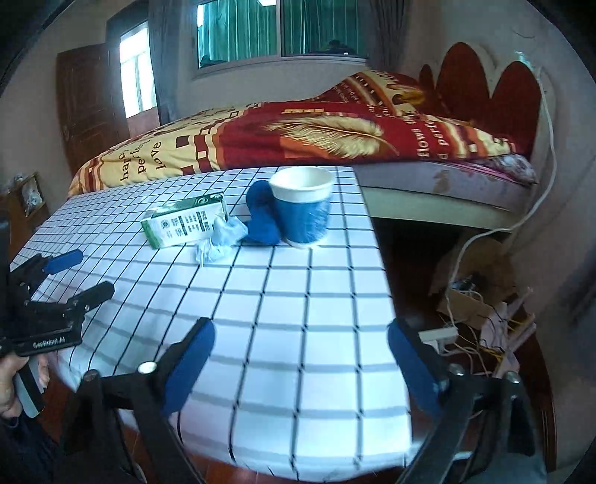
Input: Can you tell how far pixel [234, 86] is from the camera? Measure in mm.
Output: 1515 millimeters
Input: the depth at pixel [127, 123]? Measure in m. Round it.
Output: 1.81 meters
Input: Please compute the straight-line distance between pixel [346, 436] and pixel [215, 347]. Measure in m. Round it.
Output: 0.13 meters
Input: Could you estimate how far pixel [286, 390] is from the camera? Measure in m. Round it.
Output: 0.15 meters
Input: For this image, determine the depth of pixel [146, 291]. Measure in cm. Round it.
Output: 23 centimeters
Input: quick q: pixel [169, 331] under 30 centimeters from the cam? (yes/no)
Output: Yes
